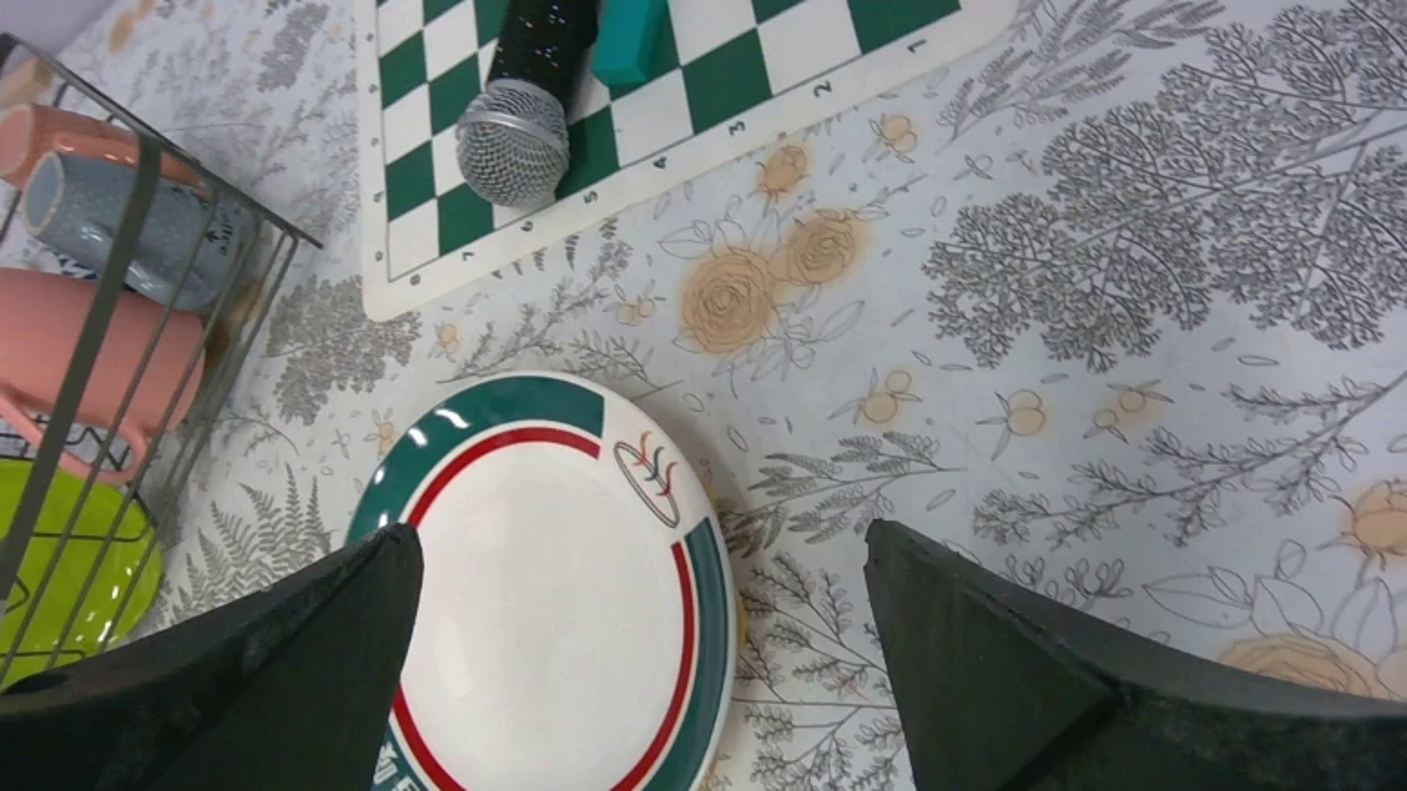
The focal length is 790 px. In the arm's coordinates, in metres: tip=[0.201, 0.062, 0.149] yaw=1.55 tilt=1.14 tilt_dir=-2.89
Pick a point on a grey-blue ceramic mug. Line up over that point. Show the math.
Grey-blue ceramic mug: pixel (80, 185)
Spot straight below the gripper: (861, 566)
Offset right in the picture ~ -0.362 m
Offset up in the picture ~ 0.201 m
Picture right, in the arm's axes = (cos(yaw), sin(yaw)) = (cos(1.55), sin(1.55)) = (0.021, 1.000)
Picture up, in the arm's axes = (-sin(yaw), cos(yaw)) = (-1.000, 0.021)
Move = offset right * picture right + offset up * picture up = -0.362 * (0.021, 1.000) + 0.201 * (-1.000, 0.021) = (-0.209, -0.358) m
Target = tip + move = (0.201, 0.062) + (-0.209, -0.358) = (-0.008, -0.296) m
Length of the move = sqrt((-0.209)**2 + (-0.358)**2) = 0.415 m
Lined up before moving (within 0.02 m)? 0.415 >= 0.02, so no
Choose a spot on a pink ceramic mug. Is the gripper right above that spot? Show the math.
Pink ceramic mug: pixel (15, 309)
Spot straight below the gripper: (861, 566)
Offset right in the picture ~ -0.384 m
Offset up in the picture ~ 0.133 m
Picture right, in the arm's axes = (cos(yaw), sin(yaw)) = (cos(1.55), sin(1.55)) = (0.021, 1.000)
Picture up, in the arm's axes = (-sin(yaw), cos(yaw)) = (-1.000, 0.021)
Move = offset right * picture right + offset up * picture up = -0.384 * (0.021, 1.000) + 0.133 * (-1.000, 0.021) = (-0.141, -0.381) m
Target = tip + move = (0.201, 0.062) + (-0.141, -0.381) = (0.060, -0.319) m
Length of the move = sqrt((-0.141)**2 + (-0.381)**2) = 0.406 m
Lined up (within 0.02 m)? 0.406 >= 0.02, so no
